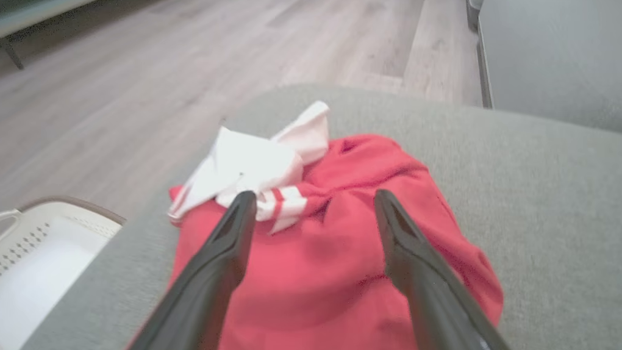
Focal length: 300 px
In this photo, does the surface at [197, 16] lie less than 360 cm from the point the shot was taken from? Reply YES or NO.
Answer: YES
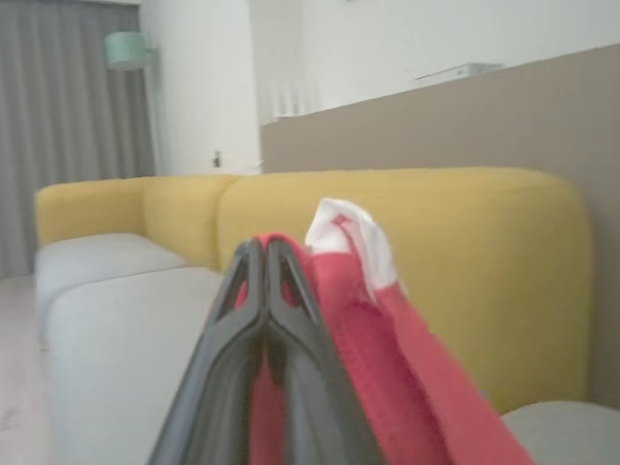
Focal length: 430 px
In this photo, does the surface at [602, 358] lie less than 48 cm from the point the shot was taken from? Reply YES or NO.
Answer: NO
